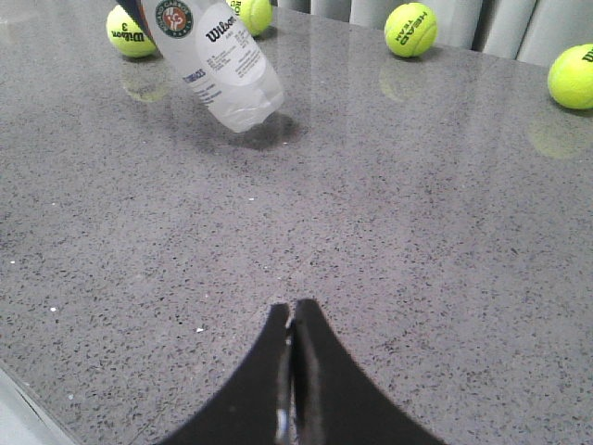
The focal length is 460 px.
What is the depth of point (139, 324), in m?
0.295
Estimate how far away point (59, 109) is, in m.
0.506
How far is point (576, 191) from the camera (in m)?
0.400
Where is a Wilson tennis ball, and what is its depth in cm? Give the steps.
Position in the image: (410, 27)
Edges: (384, 30), (436, 30)
Size in the image = 436 − 384 = 52 px
Real size ≈ 6.4 cm
Distance from the camera = focal length × real size / size in the image = 460 × 6.4 / 52 = 56.6 cm
